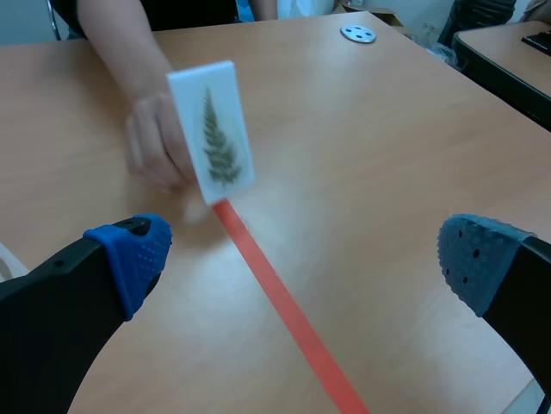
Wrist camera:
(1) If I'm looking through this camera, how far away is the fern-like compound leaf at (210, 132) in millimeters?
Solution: 272 mm
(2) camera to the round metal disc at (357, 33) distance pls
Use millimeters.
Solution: 642 mm
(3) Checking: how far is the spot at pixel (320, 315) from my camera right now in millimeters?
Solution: 300 mm
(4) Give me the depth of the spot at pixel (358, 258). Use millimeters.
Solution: 342 mm
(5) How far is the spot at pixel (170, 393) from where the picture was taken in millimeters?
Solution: 246 mm
